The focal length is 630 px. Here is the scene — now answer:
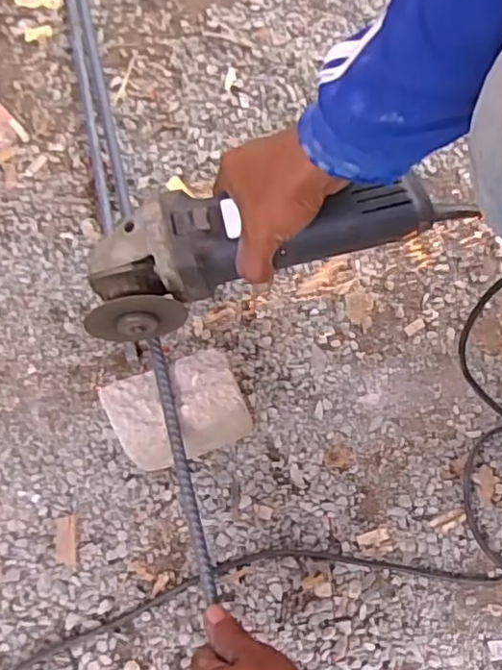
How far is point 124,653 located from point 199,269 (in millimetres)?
334

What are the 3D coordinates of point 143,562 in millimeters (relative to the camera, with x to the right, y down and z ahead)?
(-94, 209, 553)

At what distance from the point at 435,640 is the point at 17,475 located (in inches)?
16.02

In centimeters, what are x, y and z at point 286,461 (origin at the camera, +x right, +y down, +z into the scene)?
(3.5, 12.2, 57.2)

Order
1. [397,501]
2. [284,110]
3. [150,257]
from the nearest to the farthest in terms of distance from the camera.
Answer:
[150,257] < [397,501] < [284,110]

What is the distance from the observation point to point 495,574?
50.2cm

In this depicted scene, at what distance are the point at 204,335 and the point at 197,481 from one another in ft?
0.465

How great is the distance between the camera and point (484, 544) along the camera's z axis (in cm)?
51.2

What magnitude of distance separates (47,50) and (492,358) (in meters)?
0.581

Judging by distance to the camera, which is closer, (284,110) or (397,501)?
(397,501)

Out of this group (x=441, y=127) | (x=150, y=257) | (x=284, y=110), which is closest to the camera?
(x=441, y=127)

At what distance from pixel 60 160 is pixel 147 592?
456mm

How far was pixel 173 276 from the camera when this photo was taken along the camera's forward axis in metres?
0.478

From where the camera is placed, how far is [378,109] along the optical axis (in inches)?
14.91

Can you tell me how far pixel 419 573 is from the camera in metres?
0.514

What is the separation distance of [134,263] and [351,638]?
13.87 inches

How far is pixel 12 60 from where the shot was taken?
2.528 ft

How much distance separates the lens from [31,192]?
71.2cm

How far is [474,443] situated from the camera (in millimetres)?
544

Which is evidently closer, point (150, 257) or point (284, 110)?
point (150, 257)

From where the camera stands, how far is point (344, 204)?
1.566ft

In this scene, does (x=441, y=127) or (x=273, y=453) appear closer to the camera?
(x=441, y=127)

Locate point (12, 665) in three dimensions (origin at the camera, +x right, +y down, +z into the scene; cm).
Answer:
(-20.3, 28.8, 52.8)
